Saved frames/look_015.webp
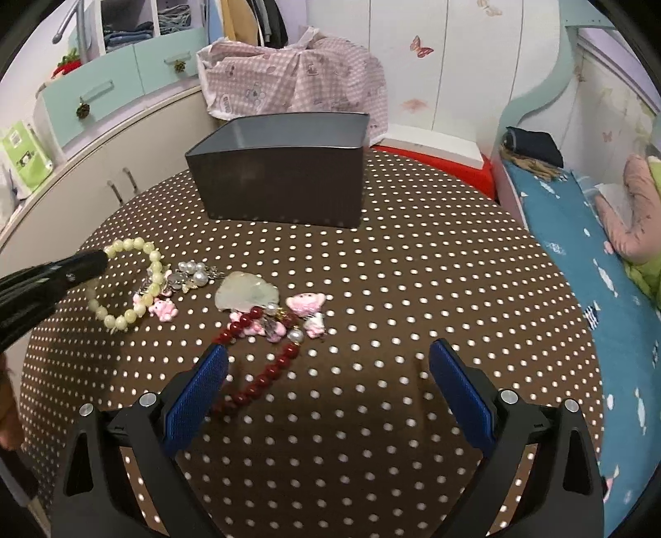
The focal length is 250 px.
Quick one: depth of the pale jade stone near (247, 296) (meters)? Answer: 0.154 meters
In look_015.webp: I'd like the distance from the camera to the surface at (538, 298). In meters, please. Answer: 0.147 meters
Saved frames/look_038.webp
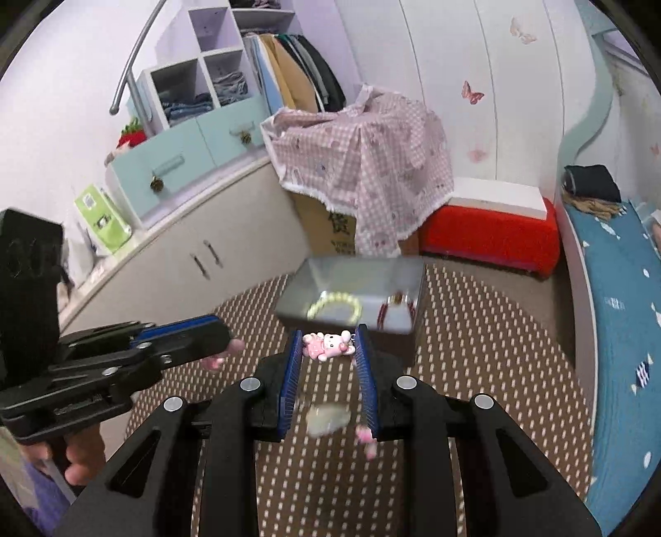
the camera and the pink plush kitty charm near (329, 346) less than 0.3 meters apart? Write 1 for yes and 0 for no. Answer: 1
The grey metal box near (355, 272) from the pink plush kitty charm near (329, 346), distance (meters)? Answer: 0.184 meters
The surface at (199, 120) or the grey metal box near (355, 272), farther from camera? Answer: the surface at (199, 120)
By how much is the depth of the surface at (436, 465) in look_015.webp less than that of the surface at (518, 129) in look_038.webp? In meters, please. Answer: 0.786 meters
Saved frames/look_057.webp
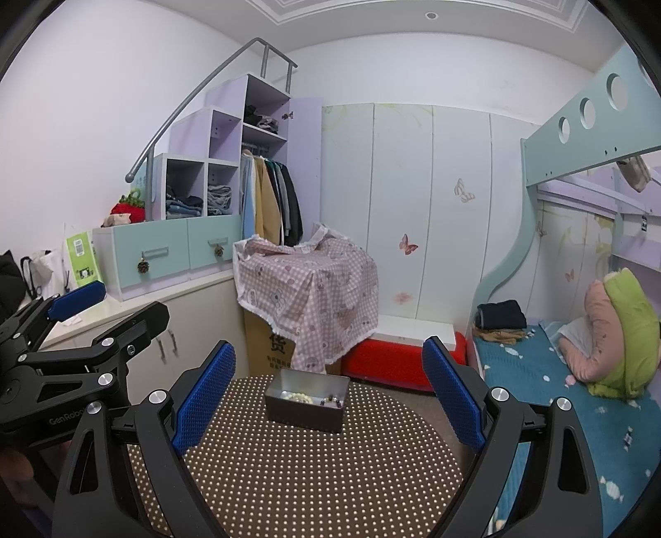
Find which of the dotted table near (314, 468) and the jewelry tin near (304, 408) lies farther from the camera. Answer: the jewelry tin
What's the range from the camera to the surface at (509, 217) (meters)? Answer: 1.291 meters
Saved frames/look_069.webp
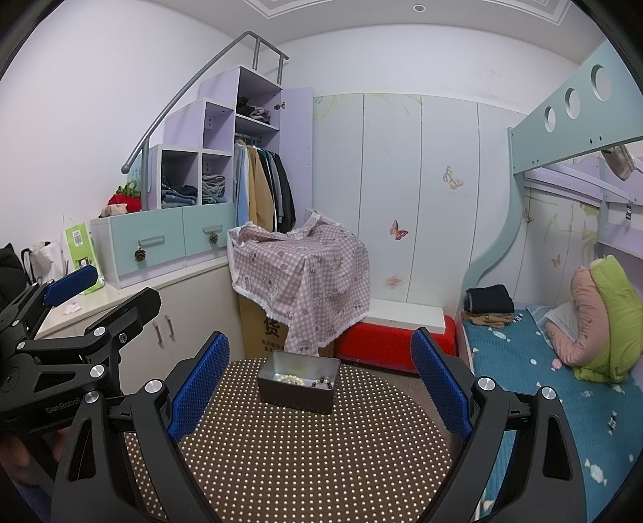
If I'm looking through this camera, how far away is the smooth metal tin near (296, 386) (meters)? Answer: 0.397 meters
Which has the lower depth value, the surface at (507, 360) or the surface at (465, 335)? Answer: the surface at (507, 360)
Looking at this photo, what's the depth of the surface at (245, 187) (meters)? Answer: 1.316 meters
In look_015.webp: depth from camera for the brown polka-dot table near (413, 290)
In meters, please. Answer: 0.161 meters
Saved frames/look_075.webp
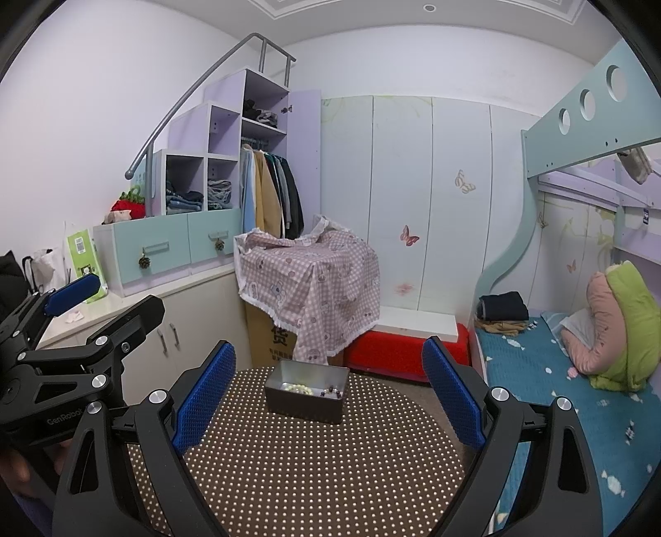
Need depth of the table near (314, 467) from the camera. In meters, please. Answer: 0.313 meters
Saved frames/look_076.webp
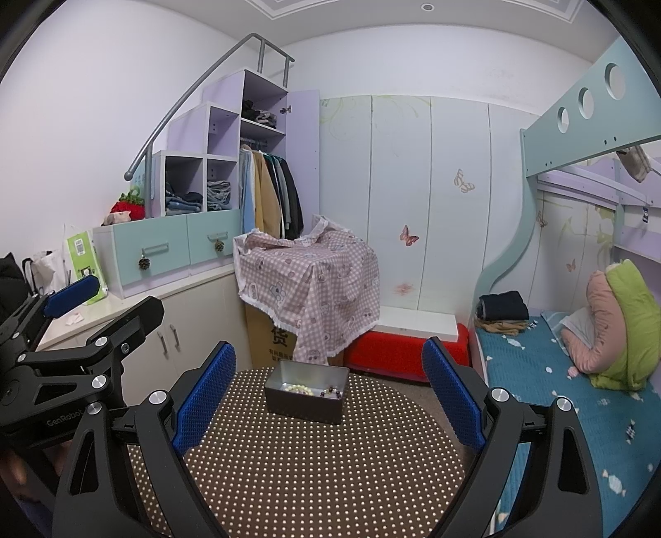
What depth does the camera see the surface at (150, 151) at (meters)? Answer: 0.798 meters
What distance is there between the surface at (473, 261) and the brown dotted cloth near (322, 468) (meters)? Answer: 1.549 meters
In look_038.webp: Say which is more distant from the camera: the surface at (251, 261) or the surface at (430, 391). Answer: the surface at (251, 261)
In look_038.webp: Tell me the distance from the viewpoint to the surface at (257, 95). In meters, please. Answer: 0.931 meters
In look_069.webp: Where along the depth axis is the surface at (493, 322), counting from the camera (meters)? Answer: 1.171 meters
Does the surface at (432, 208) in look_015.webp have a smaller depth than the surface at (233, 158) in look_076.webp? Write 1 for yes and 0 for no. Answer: 1
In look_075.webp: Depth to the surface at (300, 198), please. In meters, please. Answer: 1.737 meters
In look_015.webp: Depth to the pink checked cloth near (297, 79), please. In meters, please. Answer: 0.606 meters
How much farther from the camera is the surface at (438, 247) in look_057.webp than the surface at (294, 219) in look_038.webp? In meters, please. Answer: 0.360 meters
